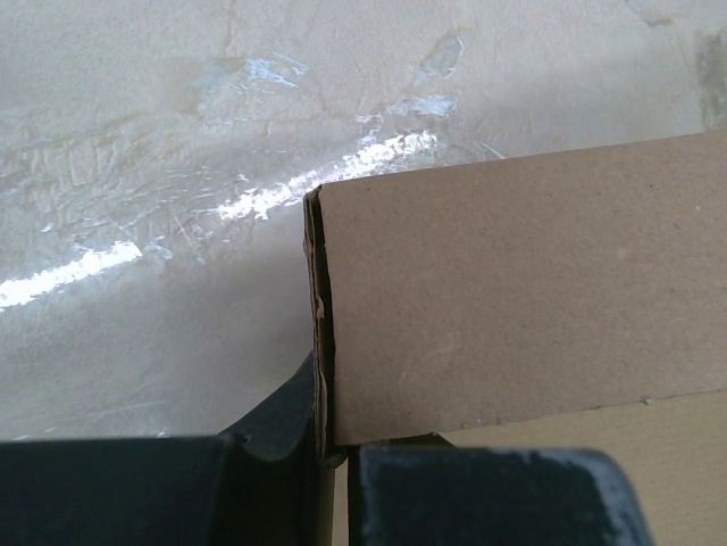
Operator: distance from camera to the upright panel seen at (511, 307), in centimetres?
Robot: 7.6 centimetres
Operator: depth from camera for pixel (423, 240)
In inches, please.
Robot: 3.2 inches
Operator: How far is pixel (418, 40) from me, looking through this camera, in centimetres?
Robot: 19.5 centimetres
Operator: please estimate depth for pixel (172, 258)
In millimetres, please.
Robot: 170 millimetres
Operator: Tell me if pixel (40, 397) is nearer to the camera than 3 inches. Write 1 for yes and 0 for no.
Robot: 0
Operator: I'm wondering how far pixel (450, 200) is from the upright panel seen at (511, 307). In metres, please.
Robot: 0.022 metres
